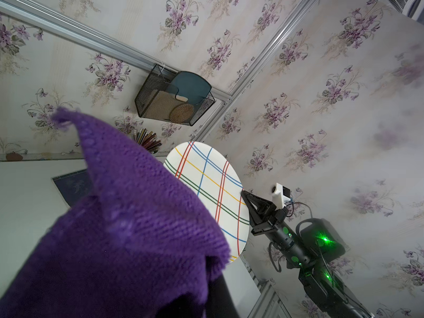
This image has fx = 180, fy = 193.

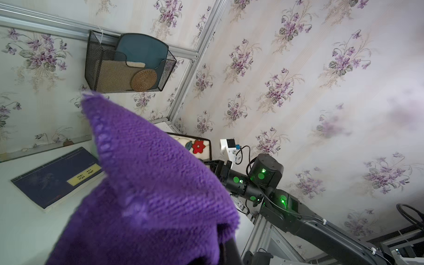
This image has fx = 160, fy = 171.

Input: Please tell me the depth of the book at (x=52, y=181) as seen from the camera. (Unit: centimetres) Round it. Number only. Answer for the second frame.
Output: 47
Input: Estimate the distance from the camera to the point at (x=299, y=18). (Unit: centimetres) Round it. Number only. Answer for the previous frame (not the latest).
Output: 75
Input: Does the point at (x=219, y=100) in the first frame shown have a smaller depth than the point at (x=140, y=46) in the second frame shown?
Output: Nope
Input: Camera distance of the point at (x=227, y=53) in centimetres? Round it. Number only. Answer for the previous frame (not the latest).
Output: 71
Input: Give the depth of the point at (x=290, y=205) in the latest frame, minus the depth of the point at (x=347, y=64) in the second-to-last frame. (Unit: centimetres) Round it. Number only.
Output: -30
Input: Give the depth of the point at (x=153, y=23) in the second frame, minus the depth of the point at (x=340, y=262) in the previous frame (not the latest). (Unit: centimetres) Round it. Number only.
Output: -14
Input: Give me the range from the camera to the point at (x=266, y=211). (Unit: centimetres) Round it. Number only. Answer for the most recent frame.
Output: 38
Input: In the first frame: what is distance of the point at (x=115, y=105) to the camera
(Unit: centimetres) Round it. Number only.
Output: 58
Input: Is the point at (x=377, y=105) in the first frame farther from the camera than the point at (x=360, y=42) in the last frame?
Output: Yep
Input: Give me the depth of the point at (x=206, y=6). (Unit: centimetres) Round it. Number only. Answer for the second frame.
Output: 67
